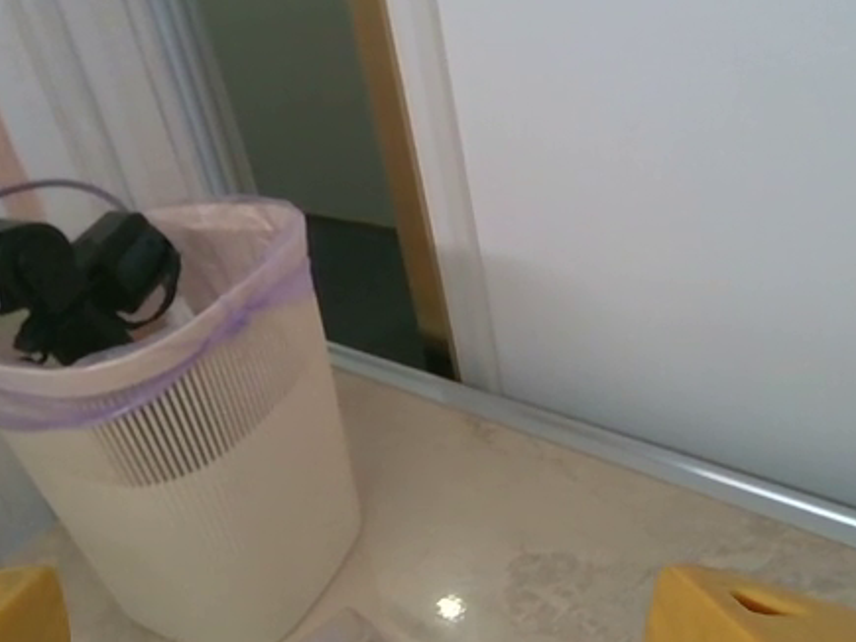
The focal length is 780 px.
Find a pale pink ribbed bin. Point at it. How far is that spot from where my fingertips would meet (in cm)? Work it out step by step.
Where the fingertips would meet: pixel (355, 601), depth ≈ 9.4 cm
Pale pink ribbed bin: pixel (185, 449), depth ≈ 52.3 cm
Ahead = object depth - fingertip depth = 52.3 - 9.4 = 42.9 cm
Right of the fingertips ≈ -11.1 cm
Down from the fingertips ≈ 5.2 cm
Total distance = √(ahead² + right² + down²) = √(42.9² + (-11.1)² + 5.2²) = 44.6 cm
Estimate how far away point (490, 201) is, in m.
0.81
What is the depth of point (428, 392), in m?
0.89
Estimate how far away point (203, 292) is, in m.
0.72
